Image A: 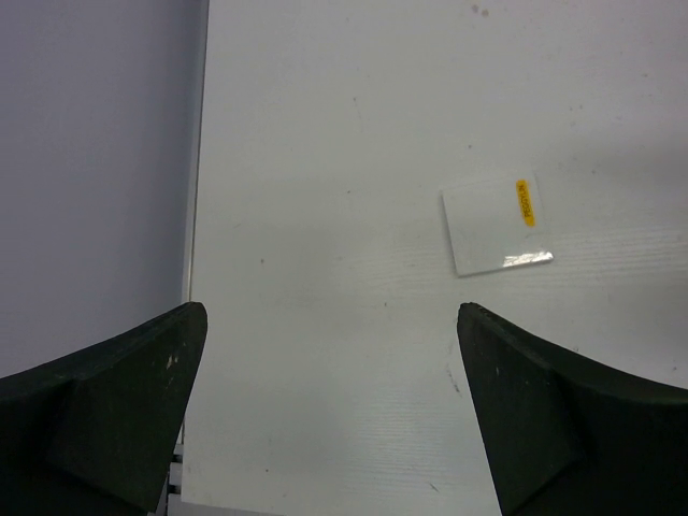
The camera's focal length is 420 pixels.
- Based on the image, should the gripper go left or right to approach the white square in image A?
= right
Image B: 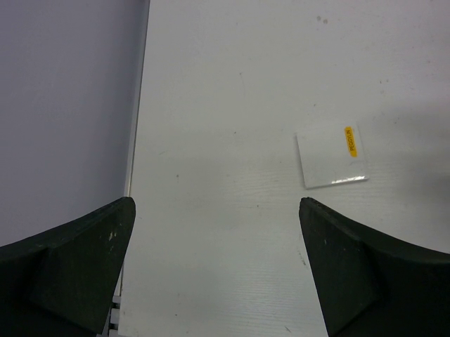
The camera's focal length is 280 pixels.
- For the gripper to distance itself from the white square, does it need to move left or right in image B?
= left
